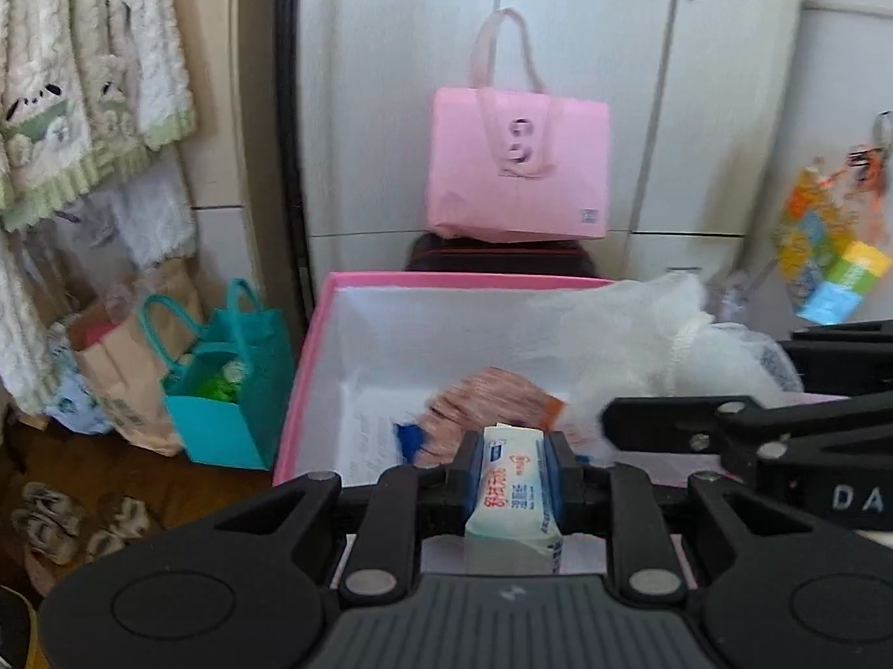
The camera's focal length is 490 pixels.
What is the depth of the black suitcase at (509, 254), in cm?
90.9
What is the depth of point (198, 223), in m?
0.93
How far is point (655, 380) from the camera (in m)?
0.14
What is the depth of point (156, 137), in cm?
65.1
